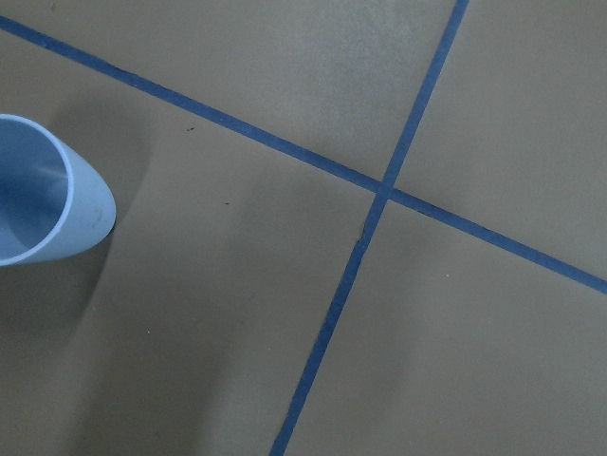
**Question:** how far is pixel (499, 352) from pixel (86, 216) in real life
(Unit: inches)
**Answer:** 12.3 inches.

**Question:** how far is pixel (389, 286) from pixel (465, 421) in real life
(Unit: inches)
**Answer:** 4.7 inches.

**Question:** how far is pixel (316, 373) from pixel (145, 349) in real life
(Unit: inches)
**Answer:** 5.0 inches.

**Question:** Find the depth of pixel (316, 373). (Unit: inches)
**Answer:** 13.1 inches.

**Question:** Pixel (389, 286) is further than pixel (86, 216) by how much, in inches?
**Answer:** 3.6 inches.

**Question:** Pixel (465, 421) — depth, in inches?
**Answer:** 13.3 inches.

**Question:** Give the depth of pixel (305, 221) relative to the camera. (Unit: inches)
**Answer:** 13.4 inches.

